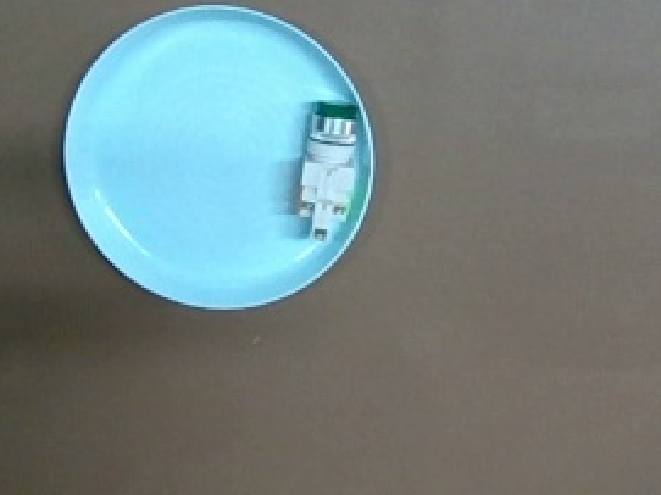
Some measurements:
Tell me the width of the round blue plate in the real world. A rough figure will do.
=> 186 mm
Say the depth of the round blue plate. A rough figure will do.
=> 575 mm
